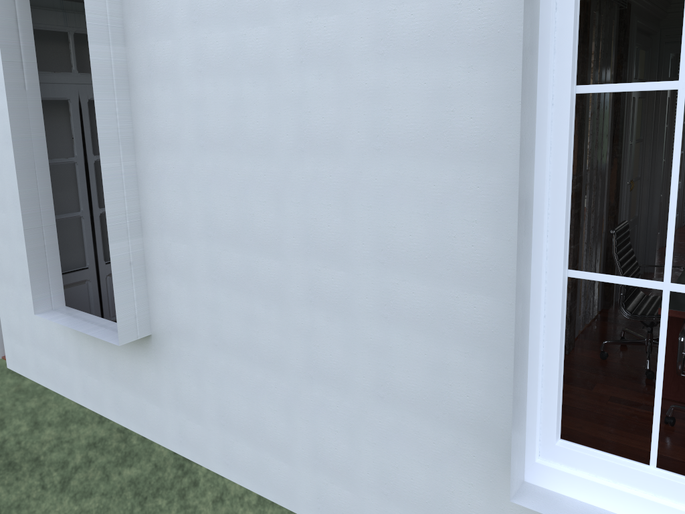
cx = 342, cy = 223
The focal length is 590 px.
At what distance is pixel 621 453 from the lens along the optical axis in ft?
10.8

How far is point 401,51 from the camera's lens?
2137 millimetres

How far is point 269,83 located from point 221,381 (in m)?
1.55

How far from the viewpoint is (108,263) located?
16.3ft

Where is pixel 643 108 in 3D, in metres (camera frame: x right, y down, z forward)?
(3.23, -1.24, 6.36)

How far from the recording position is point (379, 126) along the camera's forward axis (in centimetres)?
224

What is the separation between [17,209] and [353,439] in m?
2.99

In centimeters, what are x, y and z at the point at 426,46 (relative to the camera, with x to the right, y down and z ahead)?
(29, -62, 208)

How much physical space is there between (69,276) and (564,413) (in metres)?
3.77

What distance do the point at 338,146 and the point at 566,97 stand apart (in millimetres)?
947

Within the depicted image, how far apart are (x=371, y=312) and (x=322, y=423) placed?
2.10ft

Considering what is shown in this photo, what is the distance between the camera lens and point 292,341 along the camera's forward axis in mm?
2716

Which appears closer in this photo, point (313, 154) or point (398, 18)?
point (398, 18)

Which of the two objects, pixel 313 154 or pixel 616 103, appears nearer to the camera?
pixel 313 154

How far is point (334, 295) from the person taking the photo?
2516 mm

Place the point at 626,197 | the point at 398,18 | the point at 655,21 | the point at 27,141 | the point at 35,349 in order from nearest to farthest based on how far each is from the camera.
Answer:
the point at 398,18 < the point at 27,141 < the point at 35,349 < the point at 626,197 < the point at 655,21

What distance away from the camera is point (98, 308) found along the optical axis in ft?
16.1

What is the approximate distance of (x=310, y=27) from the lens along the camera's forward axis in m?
2.36

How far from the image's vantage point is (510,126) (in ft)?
6.37

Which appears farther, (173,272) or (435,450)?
(173,272)

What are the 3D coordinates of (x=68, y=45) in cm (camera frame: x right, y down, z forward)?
(-225, -146, 487)

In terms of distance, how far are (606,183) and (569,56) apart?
403cm

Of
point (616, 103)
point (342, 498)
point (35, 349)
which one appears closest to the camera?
point (342, 498)
